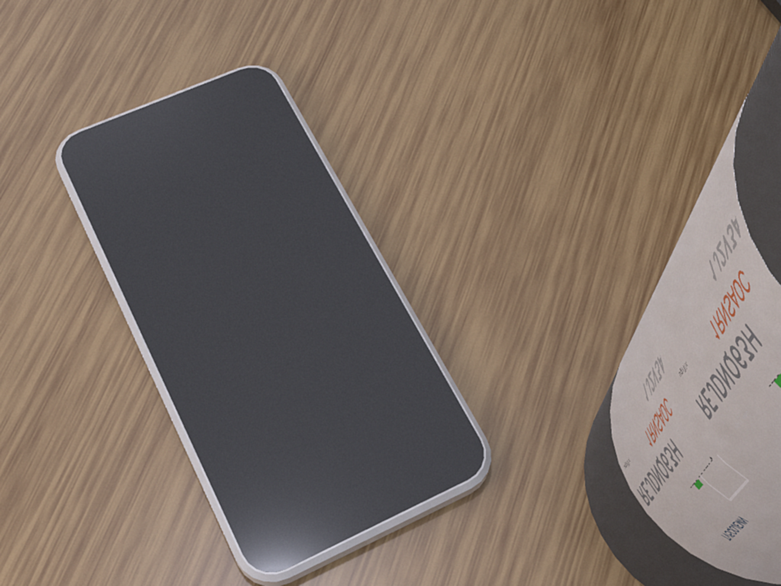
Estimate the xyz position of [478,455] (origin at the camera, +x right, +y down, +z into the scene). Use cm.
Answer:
(2.3, 4.3, 32.7)

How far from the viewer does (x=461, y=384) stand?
13.58 inches

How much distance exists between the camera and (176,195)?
1.183 ft

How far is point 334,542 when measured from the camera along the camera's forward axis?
316mm

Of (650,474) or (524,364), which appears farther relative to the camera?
(524,364)

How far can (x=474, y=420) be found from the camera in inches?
13.08

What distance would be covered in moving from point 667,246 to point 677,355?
0.436 ft

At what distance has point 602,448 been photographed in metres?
0.309

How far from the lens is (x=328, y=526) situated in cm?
31.7

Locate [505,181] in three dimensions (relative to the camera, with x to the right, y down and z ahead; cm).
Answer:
(3.5, -3.4, 37.5)

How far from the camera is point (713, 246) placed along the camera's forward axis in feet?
0.694

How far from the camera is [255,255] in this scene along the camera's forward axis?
352 millimetres

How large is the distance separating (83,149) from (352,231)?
0.278 ft

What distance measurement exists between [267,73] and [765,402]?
214mm

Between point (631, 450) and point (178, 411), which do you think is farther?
point (178, 411)

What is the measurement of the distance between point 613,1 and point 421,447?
17.1 centimetres

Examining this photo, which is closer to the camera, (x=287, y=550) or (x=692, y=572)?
(x=692, y=572)
